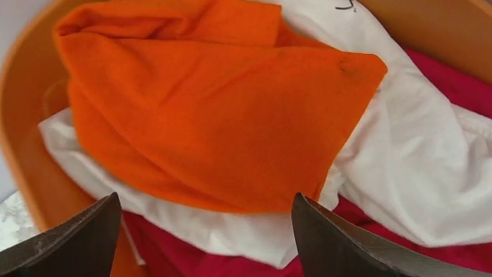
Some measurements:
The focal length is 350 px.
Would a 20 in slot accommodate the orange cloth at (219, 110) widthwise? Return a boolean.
True
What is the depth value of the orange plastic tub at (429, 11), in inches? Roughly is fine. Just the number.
8
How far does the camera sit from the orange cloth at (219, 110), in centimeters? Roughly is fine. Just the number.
23
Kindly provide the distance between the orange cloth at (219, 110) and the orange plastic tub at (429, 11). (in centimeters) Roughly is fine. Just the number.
14
